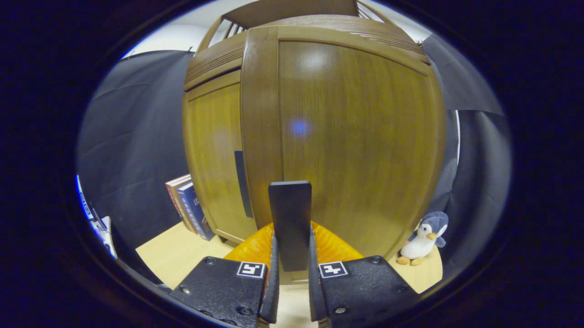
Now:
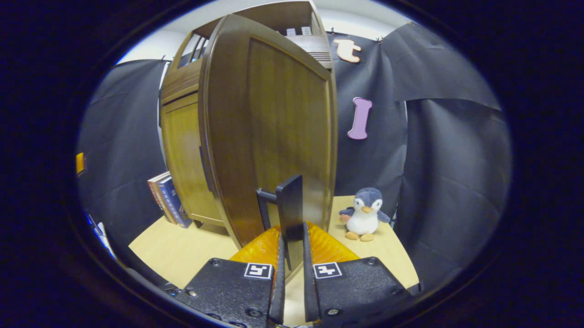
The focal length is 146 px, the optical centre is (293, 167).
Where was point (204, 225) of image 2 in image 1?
[229, 241]
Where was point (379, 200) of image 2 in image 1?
[445, 226]
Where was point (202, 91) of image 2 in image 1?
moved
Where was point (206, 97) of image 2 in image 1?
moved
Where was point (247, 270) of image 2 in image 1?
on the gripper
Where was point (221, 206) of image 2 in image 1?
moved
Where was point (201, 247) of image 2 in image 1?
hidden
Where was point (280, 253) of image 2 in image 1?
on the gripper
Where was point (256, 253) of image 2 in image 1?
on the gripper
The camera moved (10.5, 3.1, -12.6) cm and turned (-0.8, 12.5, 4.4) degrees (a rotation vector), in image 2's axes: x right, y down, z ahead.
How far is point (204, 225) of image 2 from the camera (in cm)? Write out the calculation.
Match in image 1: (229, 241)
Lens distortion: too large to triangulate
Estimated depth ≈ 54.4 cm
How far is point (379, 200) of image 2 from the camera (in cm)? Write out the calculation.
Match in image 1: (445, 226)
Lens distortion: too large to triangulate
Estimated depth ≈ 40.2 cm
